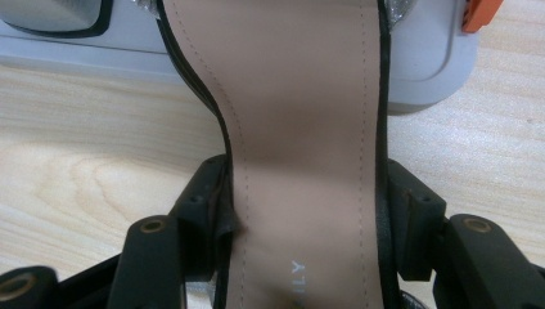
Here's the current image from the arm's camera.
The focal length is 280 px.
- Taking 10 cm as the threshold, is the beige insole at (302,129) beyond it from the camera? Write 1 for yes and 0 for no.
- 0
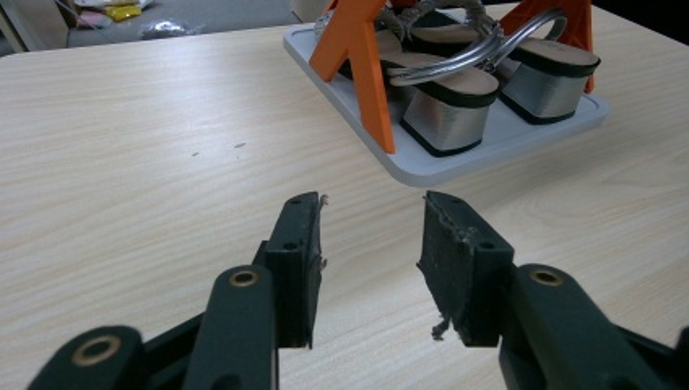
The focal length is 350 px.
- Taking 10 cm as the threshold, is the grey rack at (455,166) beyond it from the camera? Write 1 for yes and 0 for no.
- 1
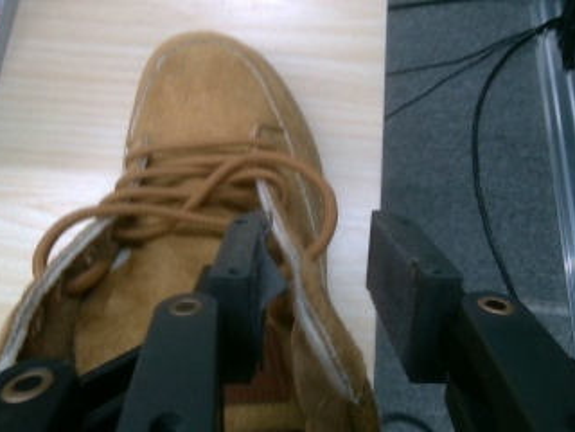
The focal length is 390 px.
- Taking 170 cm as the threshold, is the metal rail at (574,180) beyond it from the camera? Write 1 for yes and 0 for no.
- 0
